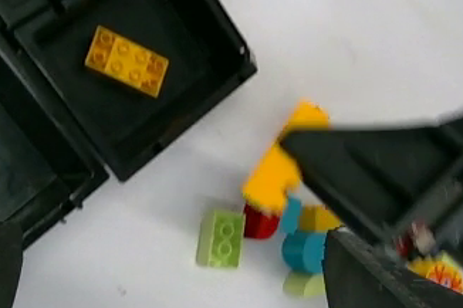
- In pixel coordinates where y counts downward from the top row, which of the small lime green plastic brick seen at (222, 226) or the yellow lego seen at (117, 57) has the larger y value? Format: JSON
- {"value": "the small lime green plastic brick"}
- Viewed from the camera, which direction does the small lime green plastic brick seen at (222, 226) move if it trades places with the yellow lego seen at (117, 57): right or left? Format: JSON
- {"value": "left"}
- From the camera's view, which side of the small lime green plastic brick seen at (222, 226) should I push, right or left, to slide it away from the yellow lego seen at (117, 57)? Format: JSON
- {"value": "left"}
